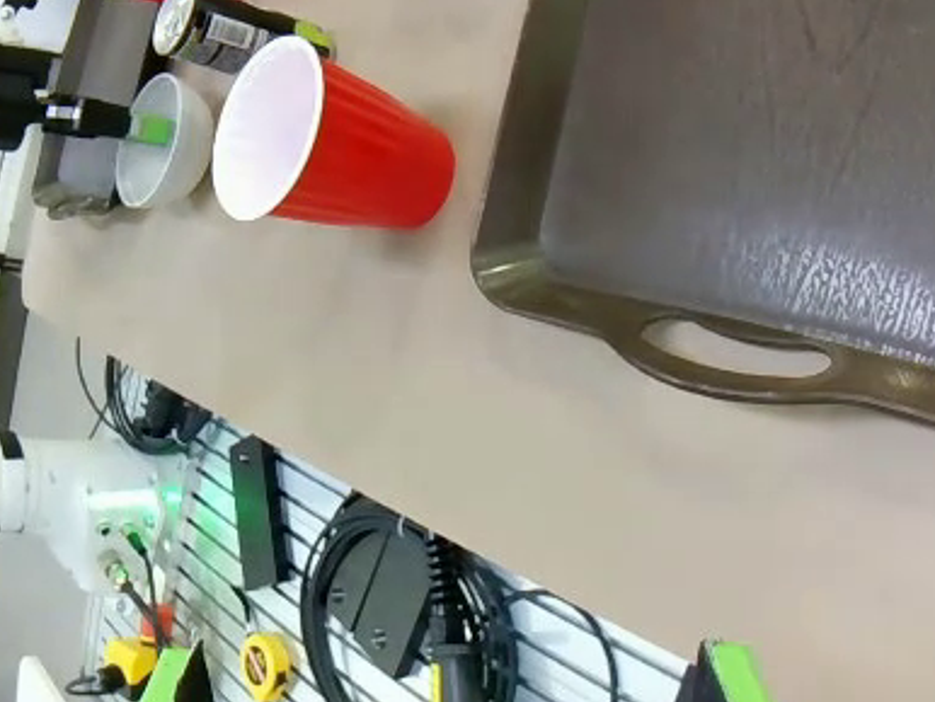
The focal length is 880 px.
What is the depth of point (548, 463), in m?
0.418
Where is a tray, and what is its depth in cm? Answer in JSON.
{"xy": [819, 102], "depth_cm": 32.0}
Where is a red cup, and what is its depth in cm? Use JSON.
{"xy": [313, 146], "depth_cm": 39.7}
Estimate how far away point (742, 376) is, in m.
0.315
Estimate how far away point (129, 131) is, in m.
0.696
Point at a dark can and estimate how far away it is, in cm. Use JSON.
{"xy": [211, 30], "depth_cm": 50.9}
